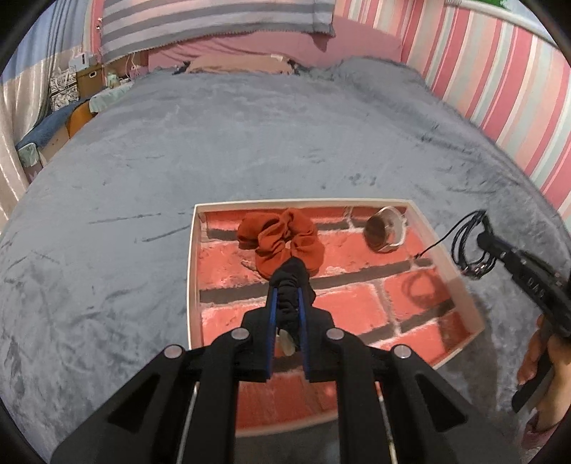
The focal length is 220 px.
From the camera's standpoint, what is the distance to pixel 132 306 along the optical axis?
0.183 meters

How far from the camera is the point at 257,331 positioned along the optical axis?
0.256 feet

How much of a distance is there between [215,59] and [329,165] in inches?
51.51

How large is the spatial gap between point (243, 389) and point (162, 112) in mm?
698

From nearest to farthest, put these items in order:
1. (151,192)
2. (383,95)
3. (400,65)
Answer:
(151,192) < (383,95) < (400,65)

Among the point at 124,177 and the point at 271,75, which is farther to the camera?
the point at 271,75

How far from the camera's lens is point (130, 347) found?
155mm

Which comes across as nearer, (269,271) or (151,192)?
(269,271)

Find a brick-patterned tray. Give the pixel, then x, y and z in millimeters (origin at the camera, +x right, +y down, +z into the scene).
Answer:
(460, 285), at (244, 72, 231)

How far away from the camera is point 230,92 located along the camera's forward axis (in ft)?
2.190

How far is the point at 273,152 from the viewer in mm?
408

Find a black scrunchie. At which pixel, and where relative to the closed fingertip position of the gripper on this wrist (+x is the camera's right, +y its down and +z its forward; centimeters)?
[291, 281], offset (0.3, -0.8, -1.1)

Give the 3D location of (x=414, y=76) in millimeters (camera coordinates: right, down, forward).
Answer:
(916, -1123, 1066)

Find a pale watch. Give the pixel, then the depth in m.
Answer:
[387, 232], 0.260 m

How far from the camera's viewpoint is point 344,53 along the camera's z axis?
120.7cm

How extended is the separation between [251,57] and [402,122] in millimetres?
1091

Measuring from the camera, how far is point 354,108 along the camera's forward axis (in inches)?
29.18

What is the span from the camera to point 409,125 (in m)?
0.682

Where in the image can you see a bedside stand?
(81, 117)

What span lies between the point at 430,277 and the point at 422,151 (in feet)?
1.626

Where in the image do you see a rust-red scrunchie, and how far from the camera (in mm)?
[282, 239], 232 mm

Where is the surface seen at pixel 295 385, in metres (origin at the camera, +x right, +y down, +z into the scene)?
(0.008, 0.137, 0.164)
